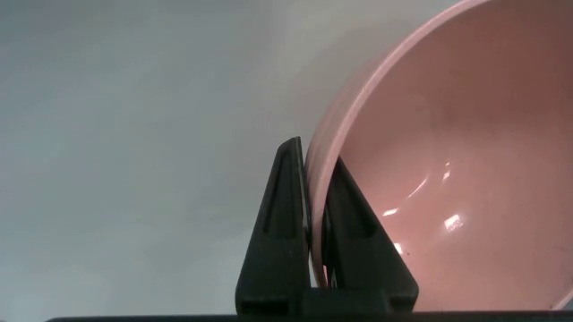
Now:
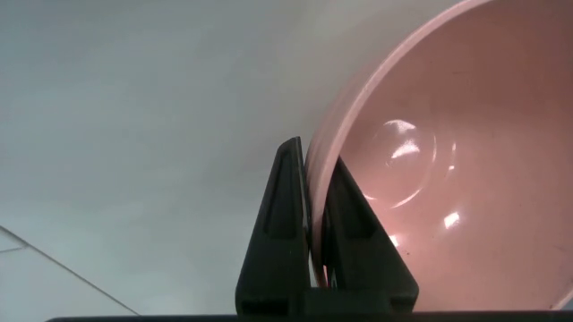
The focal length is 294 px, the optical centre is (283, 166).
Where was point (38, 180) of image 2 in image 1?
out of view
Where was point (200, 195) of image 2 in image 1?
[155, 226]
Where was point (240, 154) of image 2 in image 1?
[188, 180]
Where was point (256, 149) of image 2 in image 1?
[204, 173]
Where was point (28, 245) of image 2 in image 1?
out of view
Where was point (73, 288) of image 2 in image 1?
out of view
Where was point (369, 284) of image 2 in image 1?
on the gripper
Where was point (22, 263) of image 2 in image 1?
out of view
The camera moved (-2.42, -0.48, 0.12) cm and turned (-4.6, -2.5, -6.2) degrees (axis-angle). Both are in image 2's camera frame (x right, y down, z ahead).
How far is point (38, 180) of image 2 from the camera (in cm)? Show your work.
Match in image 1: out of view, so can't triangulate
Depth by eye: about 15.6 cm
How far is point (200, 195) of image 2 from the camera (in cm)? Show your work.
Match in image 1: (155, 226)
Lens distortion: small
Corrected for the turn = (155, 226) rotated by (4.6, 2.5, 6.2) degrees = (167, 188)
Disparity in x = 167 - 200 = -33 px
Pixels from centre = 167 - 283 = -116 px
Depth = (focal length * move right - pixels from centre * move ahead) / disparity = (294 * (-2.42) - (-116) * 0.12) / (-33) = (-711.48 - (-13.92)) / (-33) = -697.56 / (-33) = 21.1 cm
